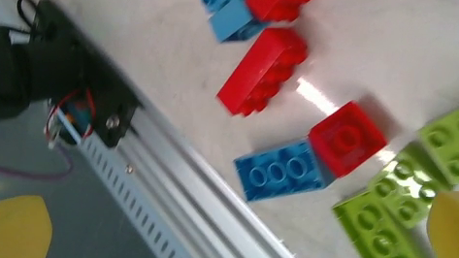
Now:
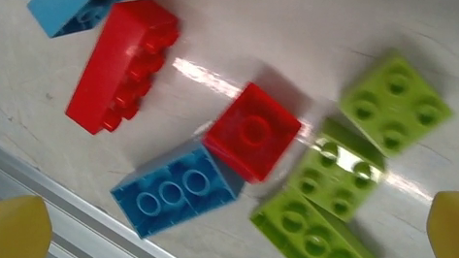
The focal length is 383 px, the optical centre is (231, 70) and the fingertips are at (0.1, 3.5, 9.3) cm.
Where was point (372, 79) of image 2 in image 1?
[449, 117]
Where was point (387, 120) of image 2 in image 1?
[456, 151]
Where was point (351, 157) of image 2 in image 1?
[423, 175]
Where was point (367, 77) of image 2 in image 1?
[446, 115]
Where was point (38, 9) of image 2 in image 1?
[214, 22]
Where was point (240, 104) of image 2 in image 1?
[339, 115]
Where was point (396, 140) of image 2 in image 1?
out of view
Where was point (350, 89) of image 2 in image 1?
[431, 122]
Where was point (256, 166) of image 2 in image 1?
[345, 166]
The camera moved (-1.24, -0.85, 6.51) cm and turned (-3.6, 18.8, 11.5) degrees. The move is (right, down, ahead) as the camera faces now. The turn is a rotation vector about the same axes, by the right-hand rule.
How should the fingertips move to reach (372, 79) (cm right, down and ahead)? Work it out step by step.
In image 1: (449, 117)
Lens distortion: small
Without the rotation = (449, 117) rotated by (3.6, -18.8, -11.5) degrees = (307, 61)
Parallax in x = 307 - 372 = -65 px
Pixels from centre = 307 - 231 = 76 px
Depth = (focal length * move right - pixels from centre * move ahead) / parallax = (383 * (-1.24) - 76 * 6.51) / (-65) = (-474.92 - 494.76) / (-65) = -969.68 / (-65) = 14.9 cm
Right of the camera = (x - centre x) * depth / focal length = (372 - 231) * 14.9 / 383 = 5.5 cm
Down from the camera = (y - centre y) * depth / focal length = (79 - 70) * 14.9 / 383 = 0.4 cm
Offset = (right, down, depth) - fingertips = (5.5, 0.4, 14.9) - (0.1, 3.5, 9.3) = (5.4, -3.1, 5.6) cm
Between the fingers? no
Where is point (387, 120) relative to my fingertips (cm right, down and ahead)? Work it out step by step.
In image 1: (456, 151)
Lens distortion: small
Without the rotation = (456, 151) rotated by (3.6, -18.8, -11.5) degrees = (317, 89)
Parallax in x = 317 - 387 = -70 px
Pixels from centre = 317 - 231 = 86 px
Depth = (focal length * move right - pixels from centre * move ahead) / parallax = (383 * (-1.24) - 86 * 6.51) / (-70) = (-474.92 - 559.86) / (-70) = -1034.78 / (-70) = 14.8 cm
Right of the camera = (x - centre x) * depth / focal length = (387 - 231) * 14.8 / 383 = 6.0 cm
Down from the camera = (y - centre y) * depth / focal length = (120 - 70) * 14.8 / 383 = 1.9 cm
Offset = (right, down, depth) - fingertips = (6.0, 1.9, 14.8) - (0.1, 3.5, 9.3) = (5.9, -1.6, 5.5) cm
Between the fingers? no
